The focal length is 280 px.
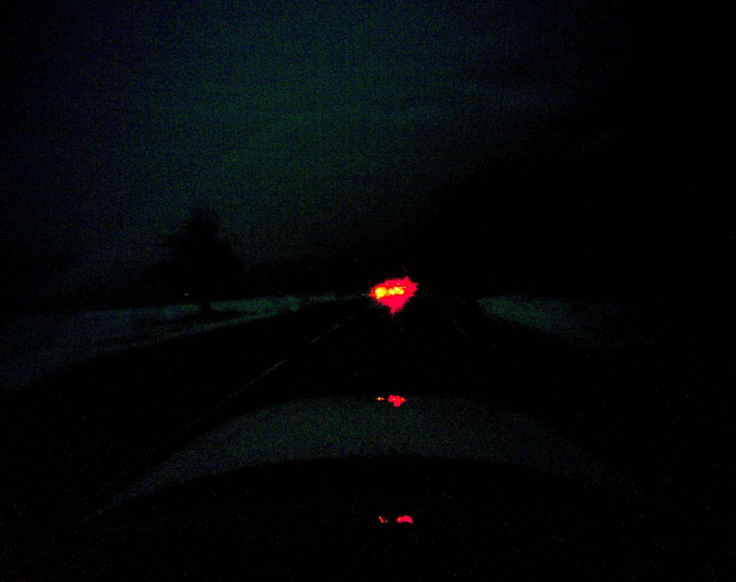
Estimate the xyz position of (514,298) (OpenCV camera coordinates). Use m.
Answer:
(12.21, 0.77, 23.86)

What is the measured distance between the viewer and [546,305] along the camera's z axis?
16308 mm

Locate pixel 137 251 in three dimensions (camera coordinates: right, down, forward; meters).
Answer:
(-6.73, -1.05, 7.86)

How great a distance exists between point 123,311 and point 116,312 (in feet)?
0.48

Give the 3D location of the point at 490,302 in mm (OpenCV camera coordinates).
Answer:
(10240, 1145, 23987)

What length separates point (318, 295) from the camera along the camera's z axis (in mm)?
34327

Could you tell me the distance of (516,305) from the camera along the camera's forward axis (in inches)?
712

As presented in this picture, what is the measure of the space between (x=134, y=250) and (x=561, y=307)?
17689 mm

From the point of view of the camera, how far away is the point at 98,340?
9095mm

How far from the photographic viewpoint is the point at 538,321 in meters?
12.5

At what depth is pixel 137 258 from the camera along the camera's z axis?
25.9 ft

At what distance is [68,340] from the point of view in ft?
29.0

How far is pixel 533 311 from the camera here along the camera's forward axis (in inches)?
554

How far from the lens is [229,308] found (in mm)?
20500
